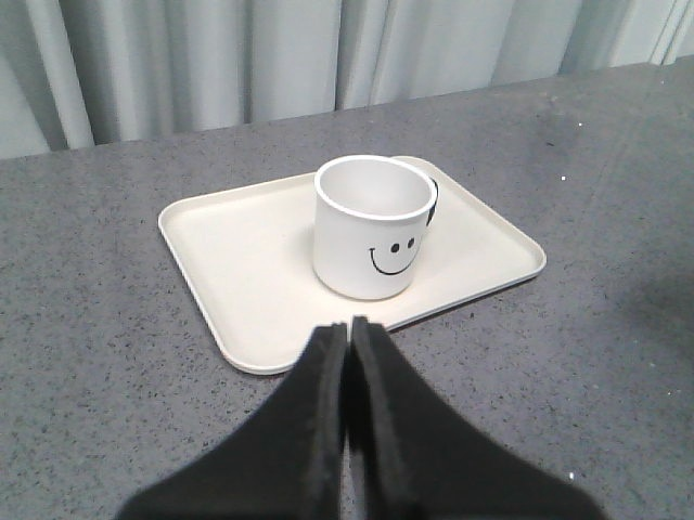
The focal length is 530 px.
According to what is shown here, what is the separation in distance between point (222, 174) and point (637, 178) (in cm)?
48.8

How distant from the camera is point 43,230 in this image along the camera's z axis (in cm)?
45.7

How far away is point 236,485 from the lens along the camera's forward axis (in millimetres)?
61

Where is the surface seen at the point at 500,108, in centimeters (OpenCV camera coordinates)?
(22.3, -18.6, 78.0)

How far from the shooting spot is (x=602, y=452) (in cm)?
34.1

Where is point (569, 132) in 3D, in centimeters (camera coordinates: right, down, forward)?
(30.5, -14.2, 73.7)

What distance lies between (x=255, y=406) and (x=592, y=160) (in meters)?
0.53

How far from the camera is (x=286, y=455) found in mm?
68

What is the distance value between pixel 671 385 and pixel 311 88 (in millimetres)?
511

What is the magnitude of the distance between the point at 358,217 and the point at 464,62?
543 millimetres

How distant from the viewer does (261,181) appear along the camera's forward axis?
557 mm

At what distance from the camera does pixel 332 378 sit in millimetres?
93

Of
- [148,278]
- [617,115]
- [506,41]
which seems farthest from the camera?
[506,41]

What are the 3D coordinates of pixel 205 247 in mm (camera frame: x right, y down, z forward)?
(-122, 10, 457)

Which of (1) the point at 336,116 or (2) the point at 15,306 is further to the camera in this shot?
(1) the point at 336,116

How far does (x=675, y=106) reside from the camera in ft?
2.83

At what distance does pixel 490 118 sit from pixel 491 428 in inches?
20.05

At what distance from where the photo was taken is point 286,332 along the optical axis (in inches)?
15.31

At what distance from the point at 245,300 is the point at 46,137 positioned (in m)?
0.32

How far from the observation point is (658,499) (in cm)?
31.8

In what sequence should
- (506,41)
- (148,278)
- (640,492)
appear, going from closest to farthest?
(640,492) → (148,278) → (506,41)

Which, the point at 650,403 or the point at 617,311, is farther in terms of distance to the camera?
the point at 617,311

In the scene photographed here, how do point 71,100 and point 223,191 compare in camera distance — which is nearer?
point 223,191
